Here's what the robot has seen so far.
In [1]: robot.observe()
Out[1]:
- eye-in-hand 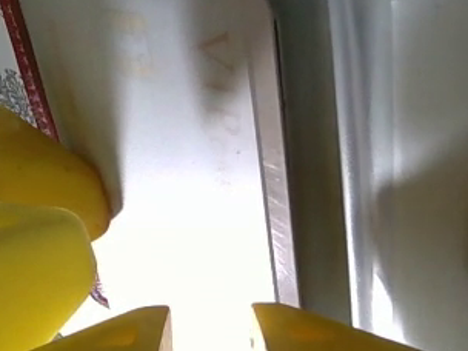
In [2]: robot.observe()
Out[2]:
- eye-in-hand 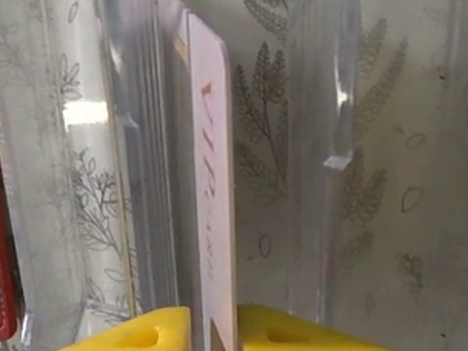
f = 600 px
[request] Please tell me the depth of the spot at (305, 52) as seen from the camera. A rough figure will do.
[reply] 13 cm
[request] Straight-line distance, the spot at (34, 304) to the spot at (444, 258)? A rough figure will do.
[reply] 12 cm
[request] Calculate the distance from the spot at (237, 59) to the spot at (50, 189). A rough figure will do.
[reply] 7 cm
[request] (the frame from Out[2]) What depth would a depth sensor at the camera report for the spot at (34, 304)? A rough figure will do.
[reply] 19 cm
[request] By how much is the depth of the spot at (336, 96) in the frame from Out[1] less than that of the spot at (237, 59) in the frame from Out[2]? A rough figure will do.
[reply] 5 cm
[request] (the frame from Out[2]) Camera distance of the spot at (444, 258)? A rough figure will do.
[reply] 13 cm
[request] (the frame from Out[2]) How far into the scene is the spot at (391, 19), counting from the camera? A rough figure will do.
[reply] 12 cm
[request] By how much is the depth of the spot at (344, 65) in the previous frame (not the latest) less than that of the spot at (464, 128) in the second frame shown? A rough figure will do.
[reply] 5 cm
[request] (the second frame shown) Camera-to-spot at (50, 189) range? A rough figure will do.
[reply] 17 cm
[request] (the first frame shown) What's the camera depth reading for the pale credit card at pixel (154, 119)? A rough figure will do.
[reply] 10 cm
